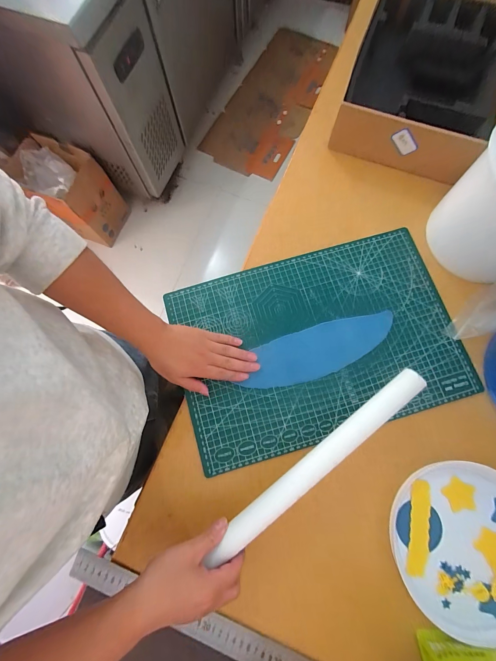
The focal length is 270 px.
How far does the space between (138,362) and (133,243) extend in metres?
1.089

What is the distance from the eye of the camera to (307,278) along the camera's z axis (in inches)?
18.38

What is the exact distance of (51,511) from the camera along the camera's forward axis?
206 millimetres

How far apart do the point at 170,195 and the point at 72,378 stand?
140.6 cm

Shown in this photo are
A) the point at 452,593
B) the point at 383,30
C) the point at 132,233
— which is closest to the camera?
the point at 452,593

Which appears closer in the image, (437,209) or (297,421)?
(297,421)

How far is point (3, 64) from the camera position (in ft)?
2.543

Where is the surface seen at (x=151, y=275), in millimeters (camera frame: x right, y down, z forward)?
(-503, -289, 1412)

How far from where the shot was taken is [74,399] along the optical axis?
231mm

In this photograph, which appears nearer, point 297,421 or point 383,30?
point 297,421

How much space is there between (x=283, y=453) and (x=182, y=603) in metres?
0.199

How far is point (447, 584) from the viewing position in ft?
1.181

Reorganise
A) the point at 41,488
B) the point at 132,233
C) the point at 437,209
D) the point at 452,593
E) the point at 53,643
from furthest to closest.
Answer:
the point at 132,233, the point at 437,209, the point at 452,593, the point at 53,643, the point at 41,488

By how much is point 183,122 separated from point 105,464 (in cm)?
147.3

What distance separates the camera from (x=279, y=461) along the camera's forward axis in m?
0.405

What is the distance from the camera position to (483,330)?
0.404 meters

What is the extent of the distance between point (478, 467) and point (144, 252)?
1461 millimetres

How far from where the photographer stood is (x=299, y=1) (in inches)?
65.63

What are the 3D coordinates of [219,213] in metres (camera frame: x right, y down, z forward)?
(-0.152, -0.613, 1.423)

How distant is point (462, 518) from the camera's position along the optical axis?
0.382m

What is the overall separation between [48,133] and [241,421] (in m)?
1.291

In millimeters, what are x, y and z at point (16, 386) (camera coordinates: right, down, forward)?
(-162, 39, 189)

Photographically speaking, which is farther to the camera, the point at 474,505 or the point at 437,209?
the point at 437,209
